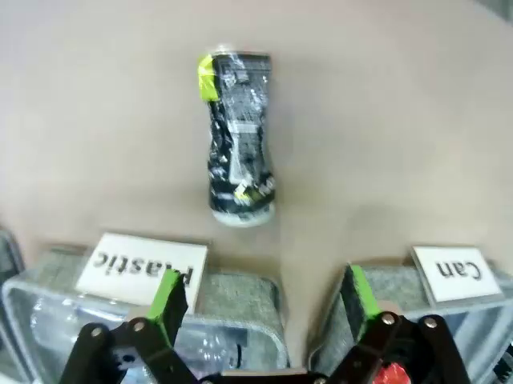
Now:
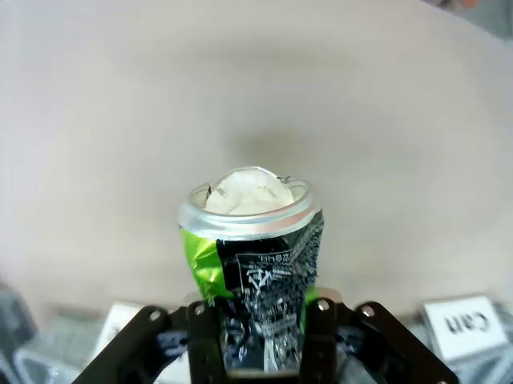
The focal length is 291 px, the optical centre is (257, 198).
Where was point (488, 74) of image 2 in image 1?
[465, 26]
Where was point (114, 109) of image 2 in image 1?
[119, 43]
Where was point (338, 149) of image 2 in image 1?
[322, 78]
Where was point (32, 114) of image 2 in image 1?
[43, 53]
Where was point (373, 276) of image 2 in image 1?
[360, 210]
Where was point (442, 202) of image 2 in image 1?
[425, 138]
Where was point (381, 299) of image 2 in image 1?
[370, 237]
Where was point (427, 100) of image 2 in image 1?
[405, 41]
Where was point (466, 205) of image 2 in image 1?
[451, 145]
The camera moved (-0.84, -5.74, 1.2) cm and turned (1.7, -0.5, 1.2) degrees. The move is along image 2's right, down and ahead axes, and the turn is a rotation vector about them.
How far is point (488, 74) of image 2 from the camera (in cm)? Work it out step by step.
In image 1: (465, 26)
Lens distortion: too large to triangulate
Depth by eye ≈ 19.6 cm
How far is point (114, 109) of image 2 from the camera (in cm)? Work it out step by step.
In image 1: (119, 43)
Lens distortion: too large to triangulate
Depth by eye ≈ 20.4 cm
